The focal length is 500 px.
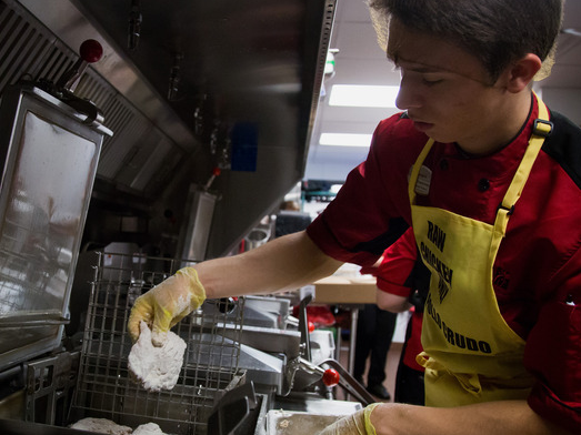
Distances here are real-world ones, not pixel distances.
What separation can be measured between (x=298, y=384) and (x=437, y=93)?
3.65ft

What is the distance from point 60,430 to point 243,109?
187 centimetres

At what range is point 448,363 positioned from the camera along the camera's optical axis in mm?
1212

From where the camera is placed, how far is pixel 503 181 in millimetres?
1084

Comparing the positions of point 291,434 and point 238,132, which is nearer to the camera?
point 291,434

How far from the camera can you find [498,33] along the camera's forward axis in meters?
0.90

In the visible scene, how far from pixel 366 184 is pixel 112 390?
0.88m

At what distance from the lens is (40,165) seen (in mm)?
1162

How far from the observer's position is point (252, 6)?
139cm

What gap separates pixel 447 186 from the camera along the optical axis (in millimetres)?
1174

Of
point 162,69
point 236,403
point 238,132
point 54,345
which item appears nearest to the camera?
point 236,403

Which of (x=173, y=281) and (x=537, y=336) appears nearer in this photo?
(x=537, y=336)

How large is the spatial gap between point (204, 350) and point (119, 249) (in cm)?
160

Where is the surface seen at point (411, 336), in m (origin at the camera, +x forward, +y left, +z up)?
(3.03, -0.70, -0.70)

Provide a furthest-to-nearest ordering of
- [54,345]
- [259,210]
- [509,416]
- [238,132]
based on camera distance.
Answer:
[259,210]
[238,132]
[54,345]
[509,416]

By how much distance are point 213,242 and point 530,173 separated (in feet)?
9.78

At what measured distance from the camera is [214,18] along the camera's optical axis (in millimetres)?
1491

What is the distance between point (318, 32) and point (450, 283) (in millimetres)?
715

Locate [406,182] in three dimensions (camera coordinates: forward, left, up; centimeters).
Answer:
(133, -29, 9)

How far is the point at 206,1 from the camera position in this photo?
139 cm

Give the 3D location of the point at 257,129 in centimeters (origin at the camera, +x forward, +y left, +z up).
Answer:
(297, 20, 52)

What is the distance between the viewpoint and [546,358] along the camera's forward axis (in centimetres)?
94
